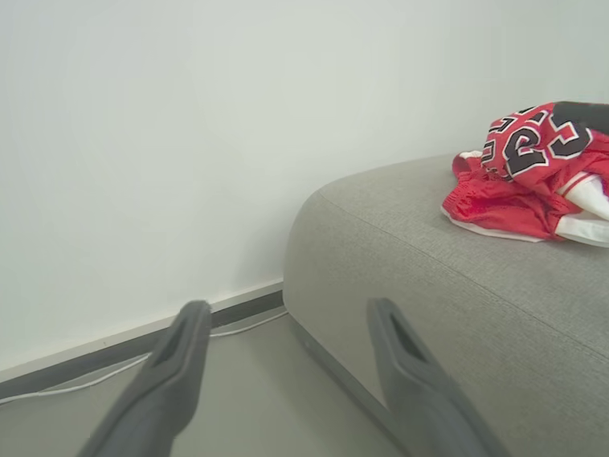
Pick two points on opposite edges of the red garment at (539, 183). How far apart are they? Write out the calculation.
Real span ≈ 12.3 cm
Endpoints: (530, 235), (552, 117)
Span in pixels = √((552 − 530)² + (235 − 117)²) = 120 px
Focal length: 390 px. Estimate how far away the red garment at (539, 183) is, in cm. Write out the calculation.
Depth = focal length × real span ÷ span in pixels = 390 × 12.3 ÷ 120 = 40.0 cm
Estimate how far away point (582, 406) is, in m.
0.33
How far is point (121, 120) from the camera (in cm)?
54.8
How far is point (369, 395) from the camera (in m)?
0.57
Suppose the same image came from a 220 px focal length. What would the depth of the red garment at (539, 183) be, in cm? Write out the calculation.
Depth = focal length × real span ÷ span in pixels = 220 × 12.3 ÷ 120 = 22.6 cm
